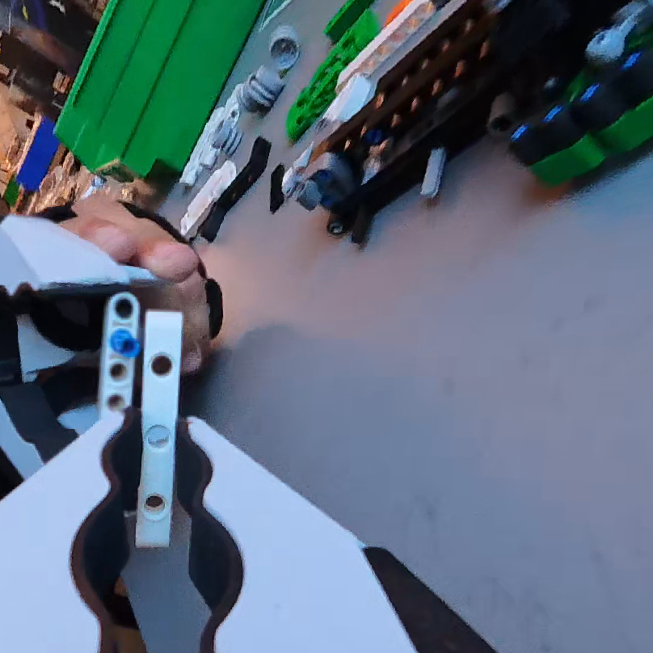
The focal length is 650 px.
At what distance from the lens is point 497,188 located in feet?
0.703

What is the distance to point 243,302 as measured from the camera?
33.0cm

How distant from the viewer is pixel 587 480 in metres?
0.139

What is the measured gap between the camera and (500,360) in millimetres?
175

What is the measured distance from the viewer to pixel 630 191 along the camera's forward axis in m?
0.175

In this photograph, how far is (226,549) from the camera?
0.298 ft

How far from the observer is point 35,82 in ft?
9.115

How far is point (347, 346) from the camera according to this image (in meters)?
0.235
